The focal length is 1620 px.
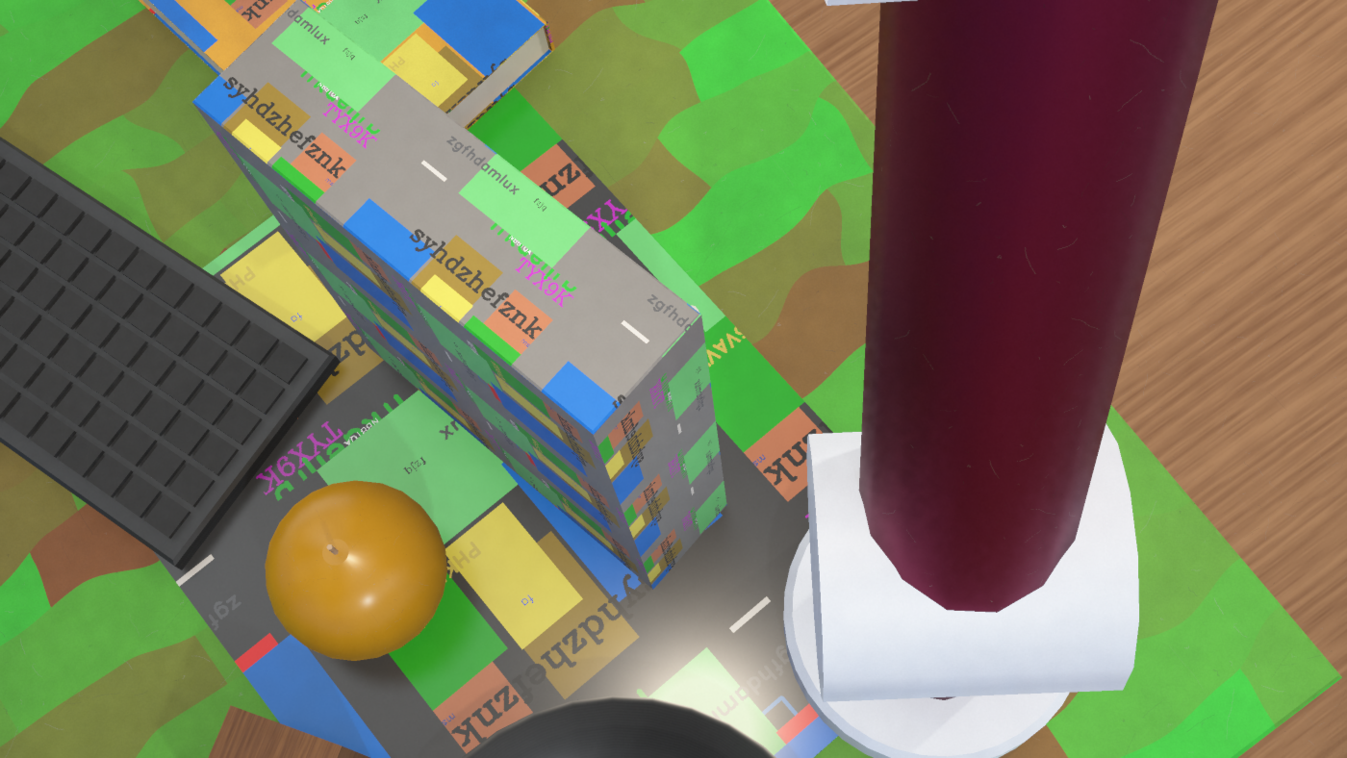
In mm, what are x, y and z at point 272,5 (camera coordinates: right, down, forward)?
(-216, -201, 873)

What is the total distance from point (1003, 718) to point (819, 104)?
338 mm

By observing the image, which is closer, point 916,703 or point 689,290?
point 916,703

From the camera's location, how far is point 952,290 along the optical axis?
445mm

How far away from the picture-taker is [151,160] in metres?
0.882

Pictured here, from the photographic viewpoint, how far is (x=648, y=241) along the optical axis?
2.776 feet

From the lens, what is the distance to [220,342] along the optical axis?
82.8 cm

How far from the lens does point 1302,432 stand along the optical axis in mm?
1649

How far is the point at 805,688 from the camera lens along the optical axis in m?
0.737

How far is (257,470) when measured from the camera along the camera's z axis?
81.7cm

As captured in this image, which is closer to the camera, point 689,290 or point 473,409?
point 473,409

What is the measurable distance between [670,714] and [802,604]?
0.079 m

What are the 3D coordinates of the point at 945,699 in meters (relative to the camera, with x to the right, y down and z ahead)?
(0.122, 0.144, 0.726)

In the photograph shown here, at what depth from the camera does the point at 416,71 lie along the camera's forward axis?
854 mm

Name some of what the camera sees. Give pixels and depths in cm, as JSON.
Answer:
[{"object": "box", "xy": [481, 289], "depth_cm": 55.5}]

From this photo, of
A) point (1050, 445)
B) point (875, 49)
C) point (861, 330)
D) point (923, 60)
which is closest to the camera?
point (923, 60)

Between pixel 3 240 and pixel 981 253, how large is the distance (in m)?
0.611

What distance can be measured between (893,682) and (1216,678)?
9.08 inches
